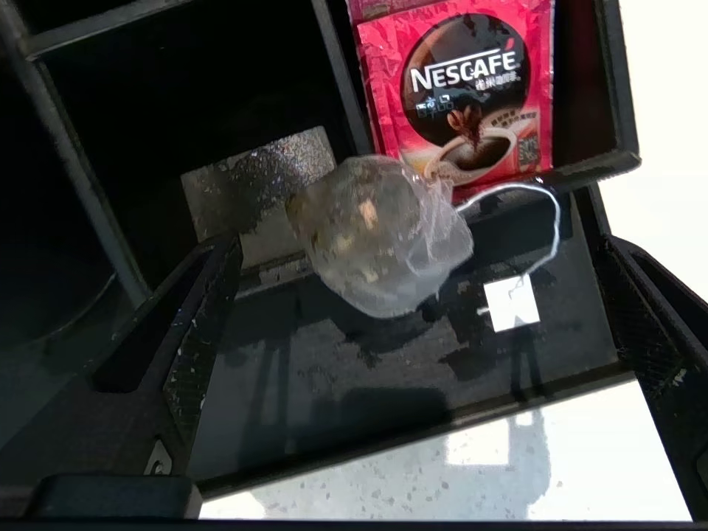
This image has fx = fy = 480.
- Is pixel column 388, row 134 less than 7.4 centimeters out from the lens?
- No
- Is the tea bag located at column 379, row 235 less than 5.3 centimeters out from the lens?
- No
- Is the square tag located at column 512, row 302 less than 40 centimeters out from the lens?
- Yes
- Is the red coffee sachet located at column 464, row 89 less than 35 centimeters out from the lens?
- Yes
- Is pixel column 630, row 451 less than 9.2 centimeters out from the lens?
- No
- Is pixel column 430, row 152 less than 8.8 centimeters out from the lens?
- No
